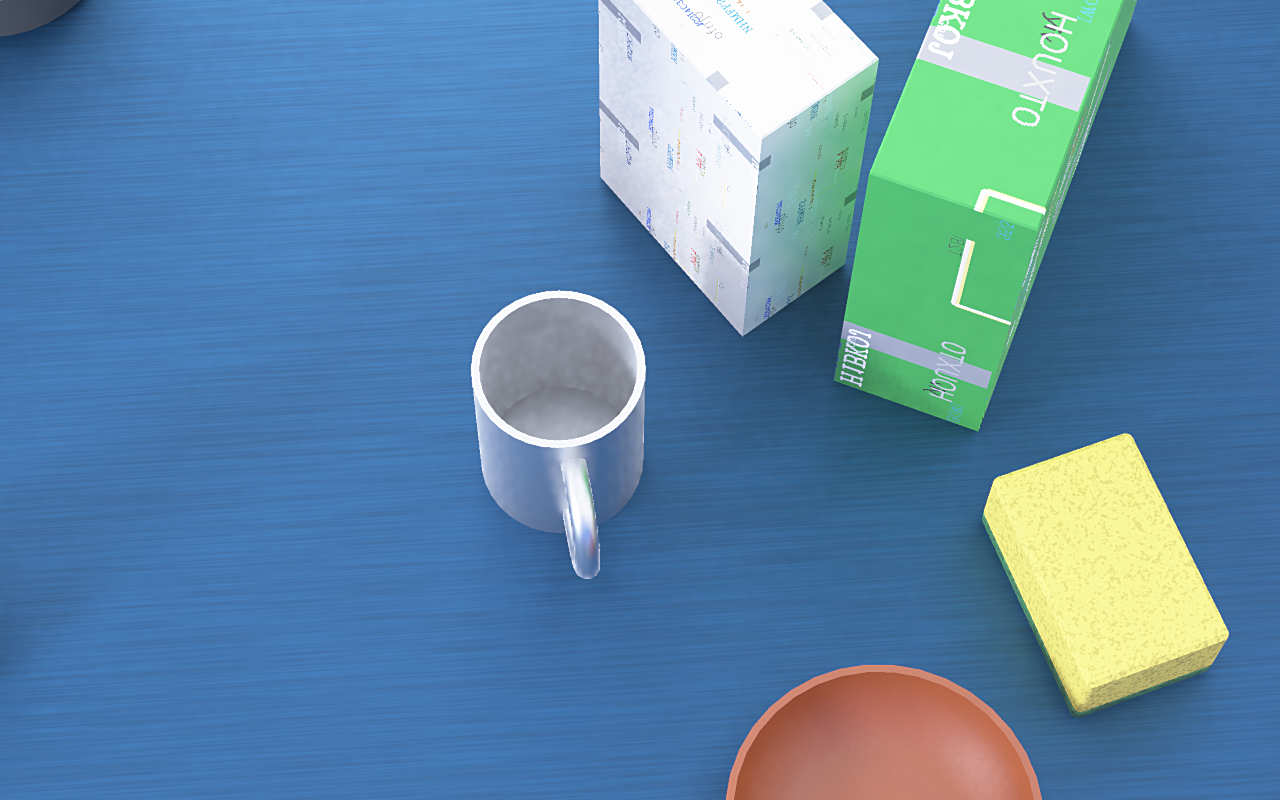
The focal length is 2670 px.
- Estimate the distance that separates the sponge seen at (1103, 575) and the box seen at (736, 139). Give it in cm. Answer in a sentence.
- I'd say 22.4 cm.
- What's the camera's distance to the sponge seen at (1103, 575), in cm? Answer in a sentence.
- The depth is 104.3 cm.
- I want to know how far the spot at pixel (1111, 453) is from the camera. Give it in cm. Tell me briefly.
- Depth: 106.6 cm.
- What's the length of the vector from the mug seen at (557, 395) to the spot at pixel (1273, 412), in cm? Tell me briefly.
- 29.9 cm
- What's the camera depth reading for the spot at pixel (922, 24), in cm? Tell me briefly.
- 119.7 cm from the camera.
